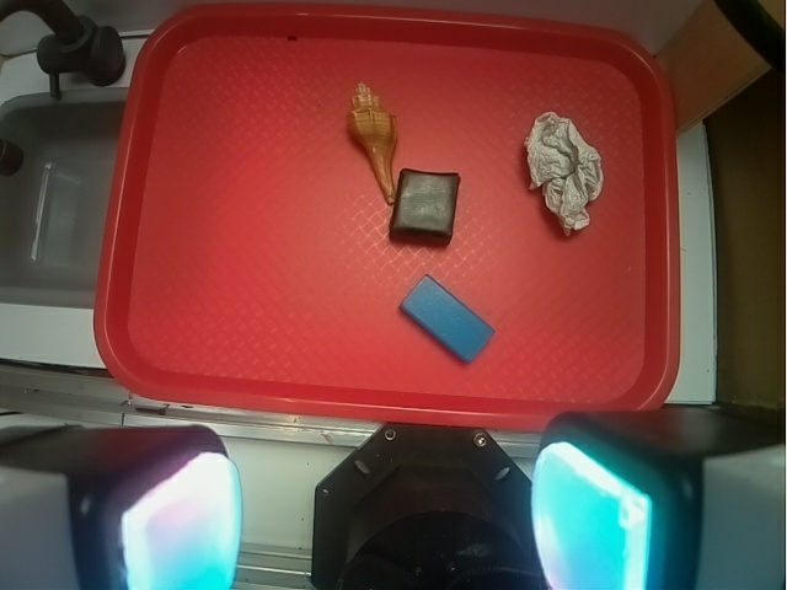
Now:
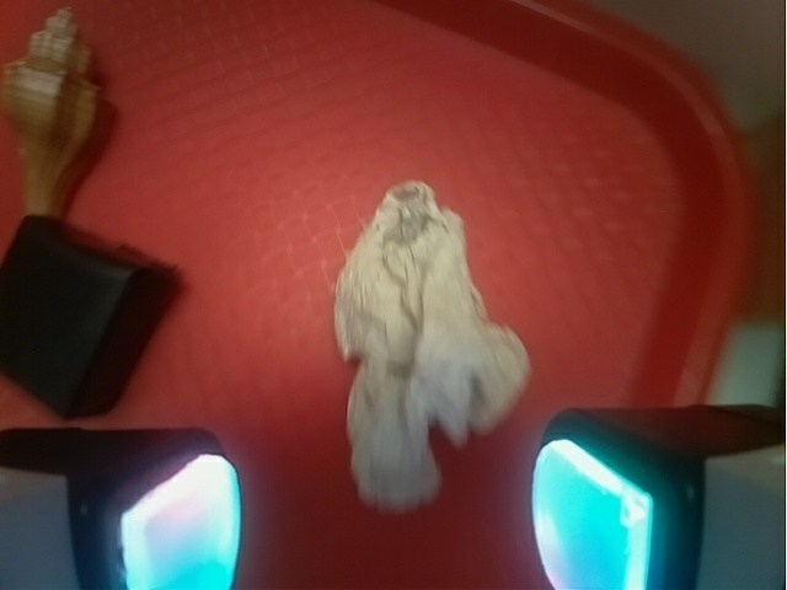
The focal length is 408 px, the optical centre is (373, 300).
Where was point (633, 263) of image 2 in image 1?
[626, 123]
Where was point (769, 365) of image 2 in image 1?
[700, 146]
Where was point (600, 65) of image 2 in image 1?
[585, 48]
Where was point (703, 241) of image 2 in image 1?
[651, 105]
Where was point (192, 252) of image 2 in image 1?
[455, 171]
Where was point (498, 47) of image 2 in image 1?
[541, 54]
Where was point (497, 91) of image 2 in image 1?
[547, 72]
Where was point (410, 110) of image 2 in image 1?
[516, 91]
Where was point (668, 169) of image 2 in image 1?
[627, 81]
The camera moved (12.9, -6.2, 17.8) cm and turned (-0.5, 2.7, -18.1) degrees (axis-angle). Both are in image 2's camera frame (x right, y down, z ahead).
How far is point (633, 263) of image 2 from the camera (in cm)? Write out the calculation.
In image 1: (626, 123)
Lens distortion: too large to triangulate
Depth by eye ≈ 12.9 cm
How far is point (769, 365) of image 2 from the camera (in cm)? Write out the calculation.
In image 1: (700, 146)
Lens distortion: too large to triangulate
Depth by eye ≈ 12.6 cm
